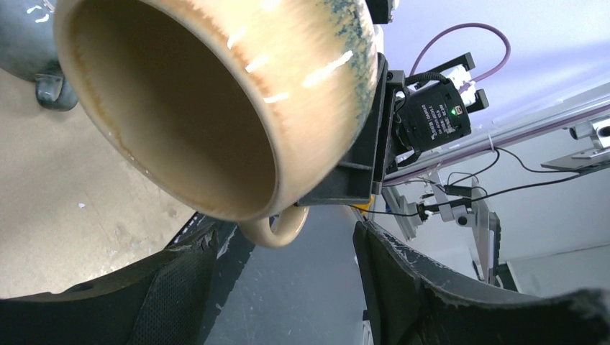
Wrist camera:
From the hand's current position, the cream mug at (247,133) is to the left.
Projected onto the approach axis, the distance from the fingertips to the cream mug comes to 2.2 cm.
